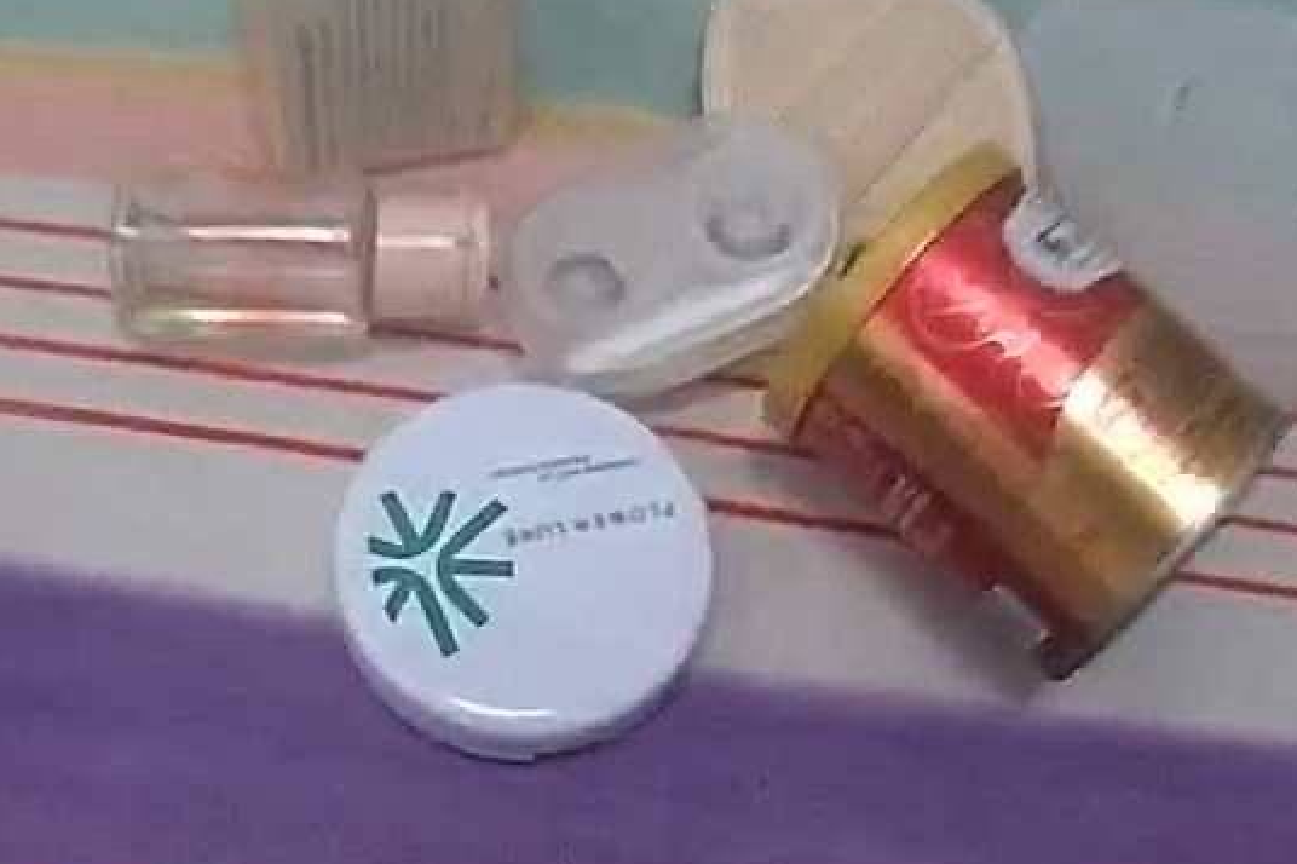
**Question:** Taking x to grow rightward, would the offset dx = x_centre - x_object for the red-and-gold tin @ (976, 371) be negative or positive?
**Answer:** negative

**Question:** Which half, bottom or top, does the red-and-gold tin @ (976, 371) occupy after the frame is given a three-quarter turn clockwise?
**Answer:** top

